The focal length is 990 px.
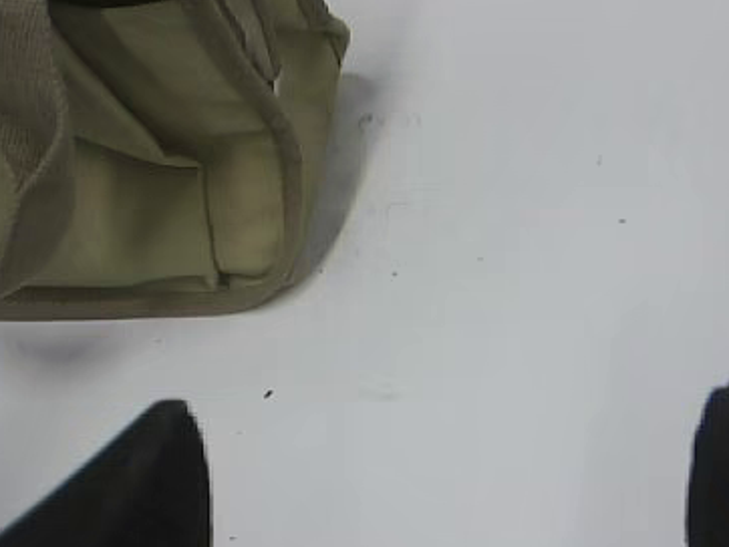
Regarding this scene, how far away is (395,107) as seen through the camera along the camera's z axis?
467 mm

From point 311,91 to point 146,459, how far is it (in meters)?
0.353

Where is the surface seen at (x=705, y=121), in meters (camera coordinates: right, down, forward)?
(0.149, -0.066, 0.419)

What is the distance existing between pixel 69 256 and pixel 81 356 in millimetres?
54

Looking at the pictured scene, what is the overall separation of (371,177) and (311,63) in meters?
0.057

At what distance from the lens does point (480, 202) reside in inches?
16.78

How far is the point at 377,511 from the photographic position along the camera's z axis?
359mm

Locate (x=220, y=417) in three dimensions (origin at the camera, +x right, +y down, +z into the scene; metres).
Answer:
(-0.056, 0.057, 0.397)

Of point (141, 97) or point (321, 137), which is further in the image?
point (321, 137)

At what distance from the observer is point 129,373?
1.373 ft

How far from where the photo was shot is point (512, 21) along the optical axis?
1.569ft

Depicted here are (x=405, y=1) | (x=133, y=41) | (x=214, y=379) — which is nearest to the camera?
(x=133, y=41)

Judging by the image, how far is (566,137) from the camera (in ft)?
1.423

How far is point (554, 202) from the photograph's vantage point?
41.7cm

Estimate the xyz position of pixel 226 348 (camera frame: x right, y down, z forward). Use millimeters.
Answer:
(-56, 31, 414)

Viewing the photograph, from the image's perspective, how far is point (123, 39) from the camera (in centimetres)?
33.0

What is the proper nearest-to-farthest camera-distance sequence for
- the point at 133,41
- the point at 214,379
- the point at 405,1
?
the point at 133,41, the point at 214,379, the point at 405,1

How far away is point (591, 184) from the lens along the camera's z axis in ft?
1.370

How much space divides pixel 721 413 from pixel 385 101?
1.238 ft

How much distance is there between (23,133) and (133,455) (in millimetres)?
253

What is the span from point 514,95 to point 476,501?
0.196 metres

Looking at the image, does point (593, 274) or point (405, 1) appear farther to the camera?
point (405, 1)
